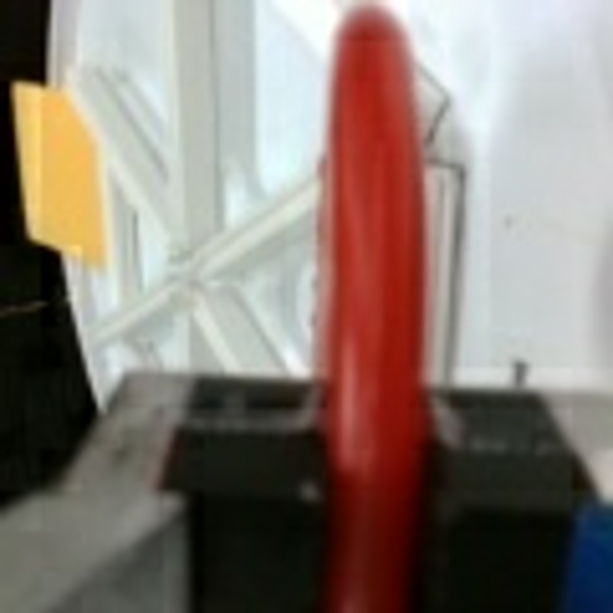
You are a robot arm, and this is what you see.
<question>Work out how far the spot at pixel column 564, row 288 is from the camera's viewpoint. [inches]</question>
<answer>5.1</answer>
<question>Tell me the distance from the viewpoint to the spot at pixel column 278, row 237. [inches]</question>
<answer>6.9</answer>
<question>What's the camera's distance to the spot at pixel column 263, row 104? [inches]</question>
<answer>7.5</answer>
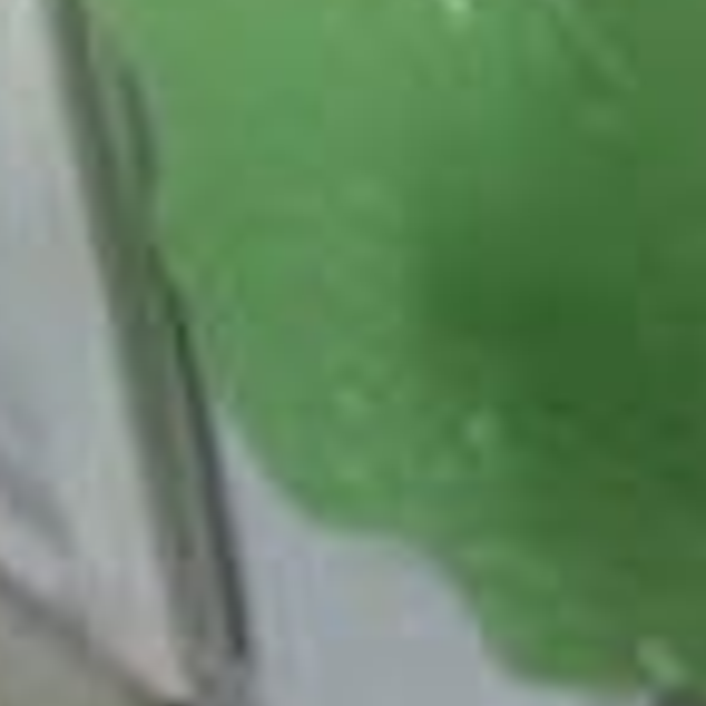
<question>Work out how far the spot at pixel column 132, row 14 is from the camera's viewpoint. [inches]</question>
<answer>4.7</answer>
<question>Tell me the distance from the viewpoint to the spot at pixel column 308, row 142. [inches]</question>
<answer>4.3</answer>
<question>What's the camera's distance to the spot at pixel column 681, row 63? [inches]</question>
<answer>3.3</answer>
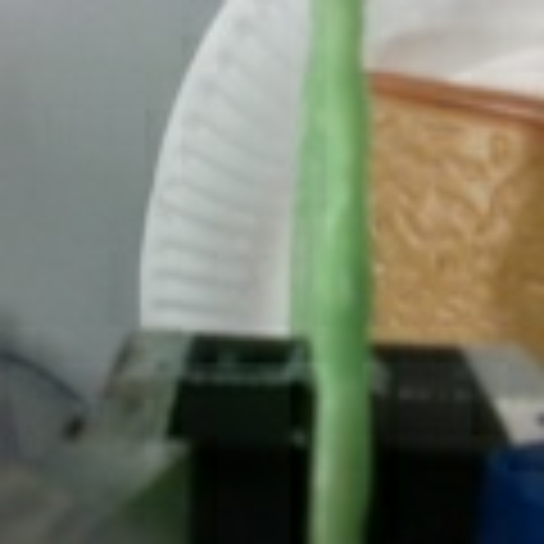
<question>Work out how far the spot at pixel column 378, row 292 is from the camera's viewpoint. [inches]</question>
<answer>5.9</answer>
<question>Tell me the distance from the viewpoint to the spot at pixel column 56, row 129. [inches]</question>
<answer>9.8</answer>
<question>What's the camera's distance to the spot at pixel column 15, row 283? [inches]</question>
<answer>11.1</answer>
